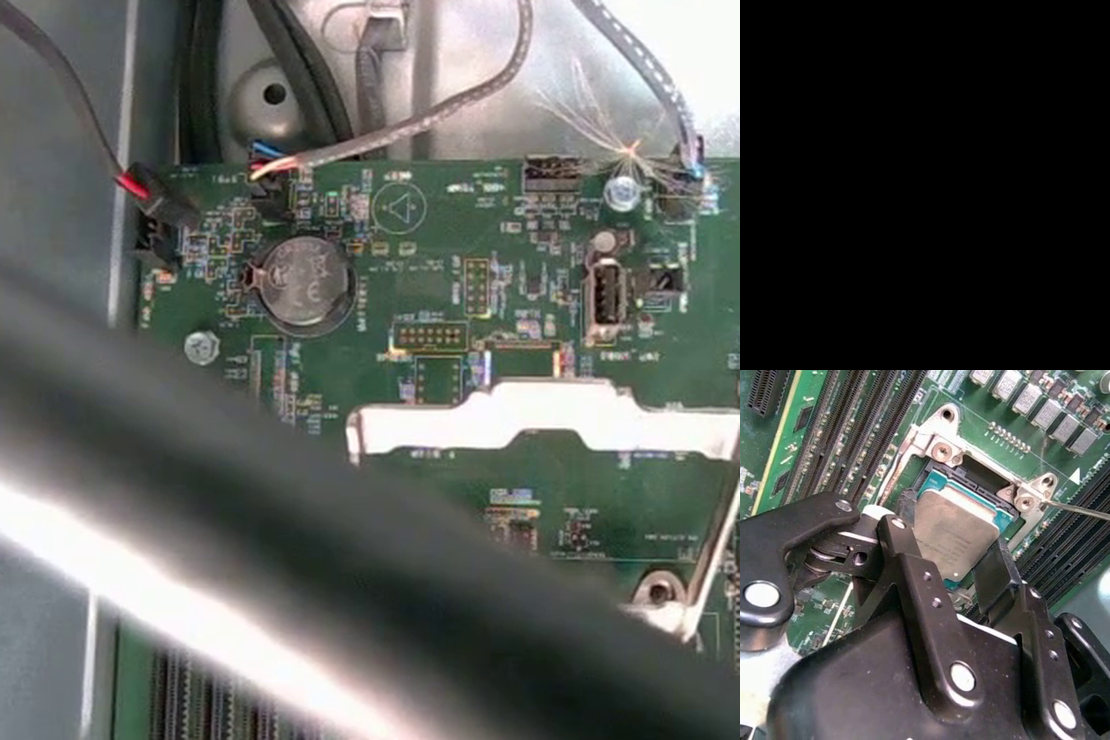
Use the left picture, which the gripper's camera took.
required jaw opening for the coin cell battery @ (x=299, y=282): 2 centimeters
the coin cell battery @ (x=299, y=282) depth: 17 centimeters
